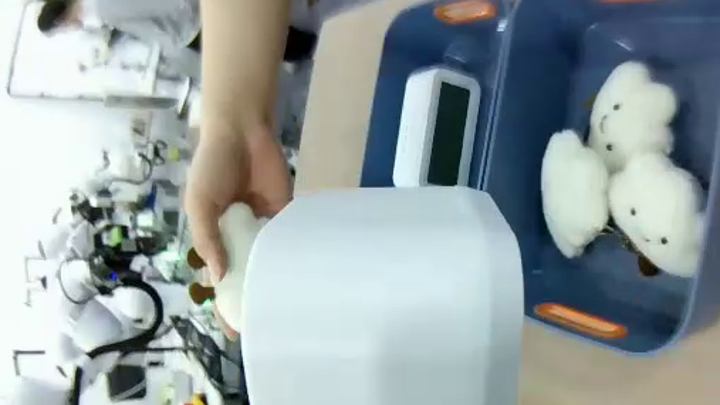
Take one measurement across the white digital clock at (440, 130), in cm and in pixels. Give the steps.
Real size: about 7.9 cm
Opposite edges: (400, 124), (474, 135)
Apparent size = sqrt((474 - 400)^2 + (135 - 124)^2) = 75 px
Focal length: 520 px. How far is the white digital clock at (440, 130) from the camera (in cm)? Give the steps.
Depth = focal length * real size / apparent size = 520 * 7.9 / 75 = 54.8 cm
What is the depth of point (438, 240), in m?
0.08
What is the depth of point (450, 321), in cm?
7.9
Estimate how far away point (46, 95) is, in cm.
345.9
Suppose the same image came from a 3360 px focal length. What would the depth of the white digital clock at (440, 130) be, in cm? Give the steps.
Depth = focal length * real size / apparent size = 3360 * 7.9 / 75 = 353.9 cm
